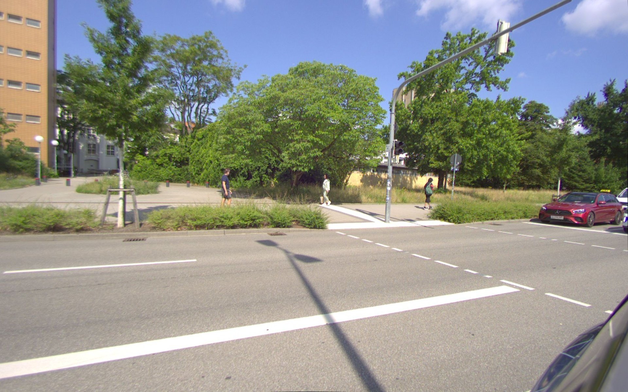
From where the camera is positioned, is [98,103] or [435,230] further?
[435,230]

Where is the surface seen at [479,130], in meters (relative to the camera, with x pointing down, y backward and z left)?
(-5.19, -28.31, -14.74)

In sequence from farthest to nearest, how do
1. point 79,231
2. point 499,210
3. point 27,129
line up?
point 27,129
point 499,210
point 79,231

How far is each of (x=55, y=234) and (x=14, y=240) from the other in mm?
753

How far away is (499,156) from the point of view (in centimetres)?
2392

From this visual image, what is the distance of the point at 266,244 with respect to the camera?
7.92 meters

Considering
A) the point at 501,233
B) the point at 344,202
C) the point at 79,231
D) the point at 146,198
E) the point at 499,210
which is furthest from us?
the point at 344,202

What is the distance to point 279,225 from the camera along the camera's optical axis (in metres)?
10.5

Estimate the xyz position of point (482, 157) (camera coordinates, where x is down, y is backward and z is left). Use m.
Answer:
(-2.53, -24.82, -13.24)

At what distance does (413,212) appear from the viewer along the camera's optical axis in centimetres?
1599

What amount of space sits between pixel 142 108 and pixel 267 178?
19.6 meters

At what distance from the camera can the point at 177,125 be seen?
38.5 meters

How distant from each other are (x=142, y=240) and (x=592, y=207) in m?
17.2

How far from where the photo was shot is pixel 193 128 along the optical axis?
40.1 meters

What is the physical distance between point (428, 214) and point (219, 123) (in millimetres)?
13301

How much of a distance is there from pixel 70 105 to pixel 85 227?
3.07m

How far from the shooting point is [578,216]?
13846mm

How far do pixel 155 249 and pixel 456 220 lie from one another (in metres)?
11.8

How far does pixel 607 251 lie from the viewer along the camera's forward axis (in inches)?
323

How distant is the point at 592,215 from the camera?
45.5 feet

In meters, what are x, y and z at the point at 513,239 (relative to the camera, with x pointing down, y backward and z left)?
(1.35, -9.61, -6.02)

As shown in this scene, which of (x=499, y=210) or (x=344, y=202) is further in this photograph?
(x=344, y=202)

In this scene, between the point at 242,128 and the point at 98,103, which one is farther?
the point at 242,128
